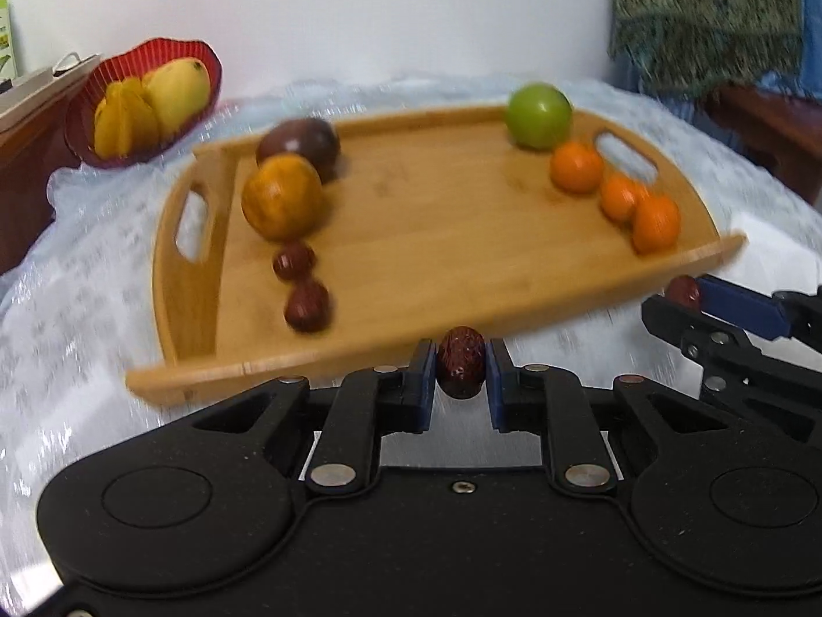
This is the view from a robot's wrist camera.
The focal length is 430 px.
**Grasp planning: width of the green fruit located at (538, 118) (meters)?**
0.057 meters

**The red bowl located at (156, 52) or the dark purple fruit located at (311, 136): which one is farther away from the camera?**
The red bowl

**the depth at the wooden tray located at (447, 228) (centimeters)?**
28.0 centimeters

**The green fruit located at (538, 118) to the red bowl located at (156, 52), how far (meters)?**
0.505 meters

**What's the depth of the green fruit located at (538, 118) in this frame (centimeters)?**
34.7 centimeters

